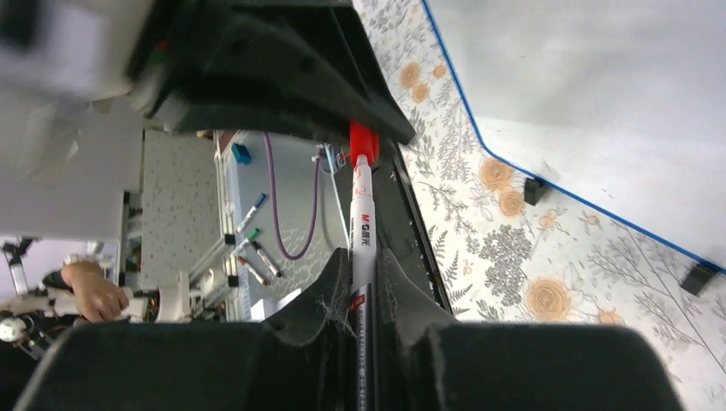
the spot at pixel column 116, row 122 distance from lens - 2.40 m
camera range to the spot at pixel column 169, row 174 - 2.36 m
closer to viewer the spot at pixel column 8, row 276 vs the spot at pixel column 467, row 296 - the spot at pixel column 467, row 296
